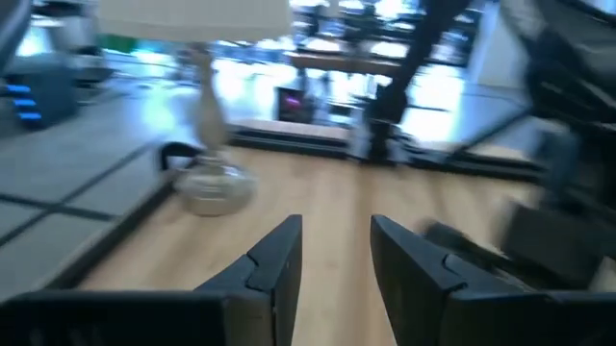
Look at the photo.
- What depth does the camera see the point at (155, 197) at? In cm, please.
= 52.0
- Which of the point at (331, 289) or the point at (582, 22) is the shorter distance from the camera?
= point at (582, 22)
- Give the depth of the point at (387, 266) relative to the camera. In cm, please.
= 8.9
